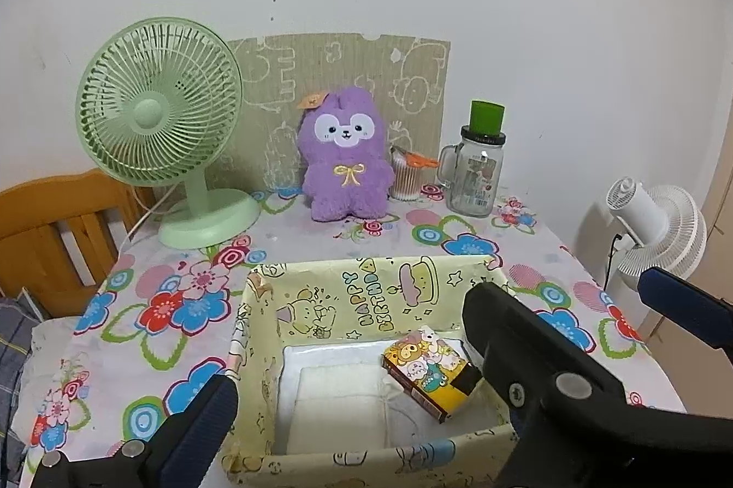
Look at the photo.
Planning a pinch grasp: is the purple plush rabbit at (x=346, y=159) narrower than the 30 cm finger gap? yep
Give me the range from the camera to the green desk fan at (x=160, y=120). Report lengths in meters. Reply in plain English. The camera sees the green desk fan at (x=160, y=120) at a depth of 0.284 m.
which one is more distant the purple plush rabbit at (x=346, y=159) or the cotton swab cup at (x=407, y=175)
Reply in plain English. As for the purple plush rabbit at (x=346, y=159) and the cotton swab cup at (x=407, y=175), the farther away is the cotton swab cup.
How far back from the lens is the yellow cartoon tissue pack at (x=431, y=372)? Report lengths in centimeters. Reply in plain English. The estimated depth of the yellow cartoon tissue pack at (x=431, y=372) from the camera is 25.2 cm.
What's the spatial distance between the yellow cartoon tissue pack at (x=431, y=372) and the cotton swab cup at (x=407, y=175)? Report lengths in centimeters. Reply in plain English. The 3D distance between the yellow cartoon tissue pack at (x=431, y=372) and the cotton swab cup at (x=407, y=175) comes to 37.4 cm.
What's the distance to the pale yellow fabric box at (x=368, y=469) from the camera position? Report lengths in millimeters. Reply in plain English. The range from the camera to the pale yellow fabric box at (x=368, y=469) is 138 mm.
